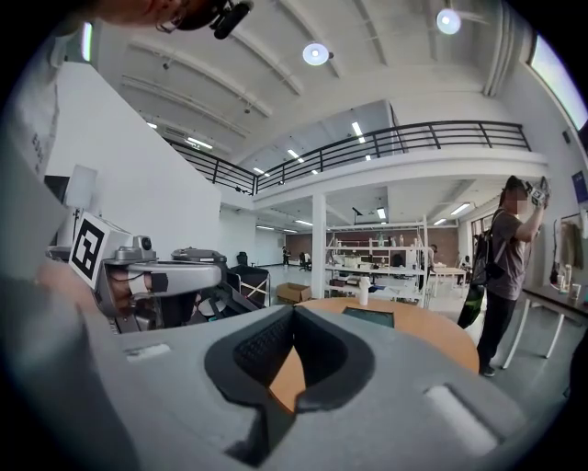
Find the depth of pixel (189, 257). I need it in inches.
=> 43.3 in
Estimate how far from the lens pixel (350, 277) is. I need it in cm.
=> 300.8 cm
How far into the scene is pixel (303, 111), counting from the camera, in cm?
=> 354.1 cm
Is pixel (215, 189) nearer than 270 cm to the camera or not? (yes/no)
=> Yes
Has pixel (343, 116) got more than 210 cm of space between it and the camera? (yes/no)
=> Yes
